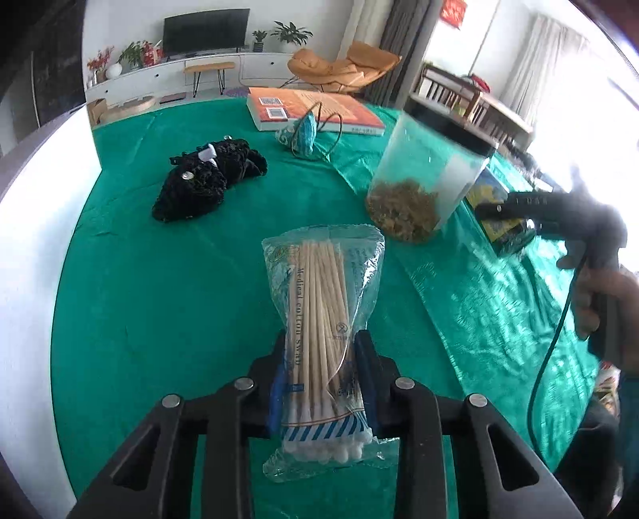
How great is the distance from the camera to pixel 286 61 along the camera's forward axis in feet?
6.229

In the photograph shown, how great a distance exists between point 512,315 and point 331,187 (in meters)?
0.246

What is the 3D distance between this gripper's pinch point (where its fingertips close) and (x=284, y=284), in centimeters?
3.6

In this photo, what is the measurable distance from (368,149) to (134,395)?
1.274ft

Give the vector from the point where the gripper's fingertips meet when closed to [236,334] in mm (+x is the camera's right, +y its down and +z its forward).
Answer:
(-56, 5, 19)

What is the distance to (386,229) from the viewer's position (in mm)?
232

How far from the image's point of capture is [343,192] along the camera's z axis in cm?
25.5

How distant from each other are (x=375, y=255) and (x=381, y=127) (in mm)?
319

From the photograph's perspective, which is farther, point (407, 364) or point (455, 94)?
point (455, 94)

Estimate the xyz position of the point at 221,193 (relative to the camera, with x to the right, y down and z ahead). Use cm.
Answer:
(-8.5, -6.7, 18.7)

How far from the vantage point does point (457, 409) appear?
2.60 inches

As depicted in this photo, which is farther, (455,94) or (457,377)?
(455,94)

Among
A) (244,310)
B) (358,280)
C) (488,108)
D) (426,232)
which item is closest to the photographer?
(358,280)

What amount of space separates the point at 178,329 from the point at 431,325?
18.8 cm

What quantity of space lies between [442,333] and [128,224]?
295 millimetres

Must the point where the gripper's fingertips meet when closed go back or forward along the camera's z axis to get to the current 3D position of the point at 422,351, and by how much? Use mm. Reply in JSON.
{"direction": "forward", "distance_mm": 38}

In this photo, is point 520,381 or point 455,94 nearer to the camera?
point 520,381

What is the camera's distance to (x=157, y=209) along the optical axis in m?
0.172

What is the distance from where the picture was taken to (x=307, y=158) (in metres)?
0.280

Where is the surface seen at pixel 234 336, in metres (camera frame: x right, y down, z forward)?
(-0.057, 0.040, 0.148)

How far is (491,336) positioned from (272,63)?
9.527ft

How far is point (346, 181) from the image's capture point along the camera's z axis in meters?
0.268

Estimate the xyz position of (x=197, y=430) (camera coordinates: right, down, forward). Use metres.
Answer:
(-0.041, 0.051, 0.061)

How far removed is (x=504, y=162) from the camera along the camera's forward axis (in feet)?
1.921

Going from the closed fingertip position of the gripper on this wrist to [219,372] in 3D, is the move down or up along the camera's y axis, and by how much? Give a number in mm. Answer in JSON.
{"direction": "down", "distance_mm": 25}

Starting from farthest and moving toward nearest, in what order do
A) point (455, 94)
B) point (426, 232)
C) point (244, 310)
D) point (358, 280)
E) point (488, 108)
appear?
point (488, 108) > point (455, 94) > point (426, 232) > point (244, 310) > point (358, 280)

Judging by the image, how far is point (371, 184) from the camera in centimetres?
23.3
